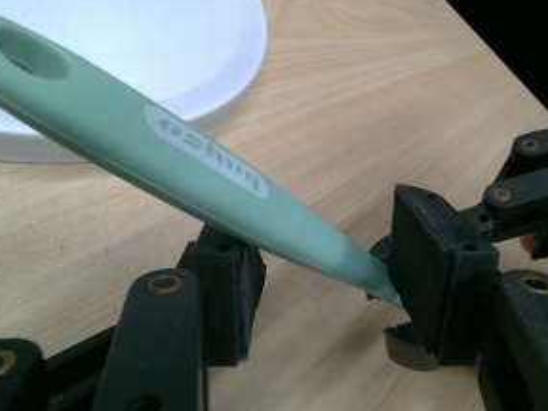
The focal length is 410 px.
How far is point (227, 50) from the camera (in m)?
0.177
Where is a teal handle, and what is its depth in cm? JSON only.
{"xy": [73, 101], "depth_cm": 5.7}
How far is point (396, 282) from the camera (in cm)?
10.2
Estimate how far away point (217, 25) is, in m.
0.183
